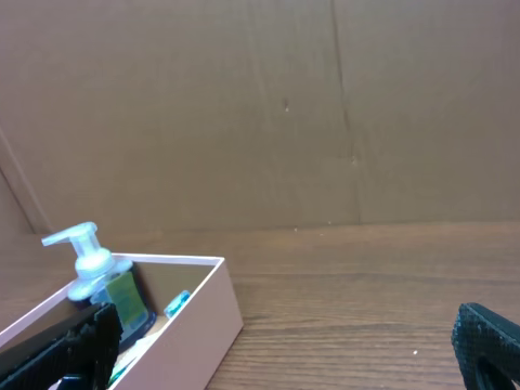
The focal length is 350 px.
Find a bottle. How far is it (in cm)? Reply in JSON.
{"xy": [105, 282], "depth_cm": 42.9}
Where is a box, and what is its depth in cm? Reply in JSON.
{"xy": [178, 364], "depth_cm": 33.4}
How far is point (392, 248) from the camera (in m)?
0.561
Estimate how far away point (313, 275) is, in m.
0.530
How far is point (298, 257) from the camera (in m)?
0.589
